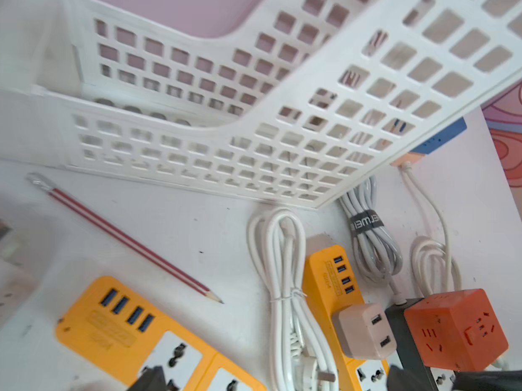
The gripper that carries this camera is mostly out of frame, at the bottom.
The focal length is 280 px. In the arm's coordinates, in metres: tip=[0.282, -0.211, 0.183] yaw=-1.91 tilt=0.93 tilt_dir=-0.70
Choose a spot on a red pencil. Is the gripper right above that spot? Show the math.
Red pencil: pixel (38, 181)
Going straight down, the gripper lands at: (194, 364)
Offset right in the image: about -0.133 m
Offset up in the image: about 0.128 m
Image right, in the arm's axes = (cos(yaw), sin(yaw)) = (cos(-1.91), sin(-1.91)) = (-0.333, -0.943)
Image up, in the arm's axes = (-sin(yaw), cos(yaw)) = (0.943, -0.333)
Move = offset right * image right + offset up * image up = -0.133 * (-0.333, -0.943) + 0.128 * (0.943, -0.333) = (0.165, 0.083) m
Goal = tip + move = (0.282, -0.211) + (0.165, 0.083) = (0.447, -0.128) m
Distance to move = sqrt(0.165^2 + 0.083^2) = 0.185 m
Lined up (within 0.02 m)? 0.185 >= 0.02, so no
